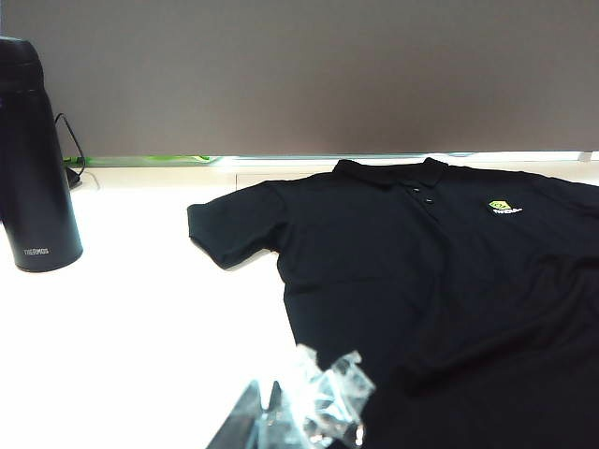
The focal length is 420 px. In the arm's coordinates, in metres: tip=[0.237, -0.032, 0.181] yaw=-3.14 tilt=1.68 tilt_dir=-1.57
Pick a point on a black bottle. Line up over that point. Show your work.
Black bottle: at (32, 159)
Where the gripper would land: below the picture
Gap right in the picture ≈ -0.251 m
Gap up in the picture ≈ 0.319 m
Picture right, in the arm's axes = (cos(yaw), sin(yaw)) = (cos(-3.14), sin(-3.14)) = (-1.000, -0.002)
Picture up, in the arm's axes = (-sin(yaw), cos(yaw)) = (0.002, -1.000)
Move = gap right · picture right + gap up · picture up = -0.251 · (-1.000, -0.002) + 0.319 · (0.002, -1.000) = (0.252, -0.318) m
Goal = tip + move = (0.237, -0.032) + (0.252, -0.318) = (0.489, -0.350) m
Length of the move = √(0.252² + (-0.318)²) = 0.406 m
Already lined up (within 0.02 m)? 0.406 ≥ 0.02, so no
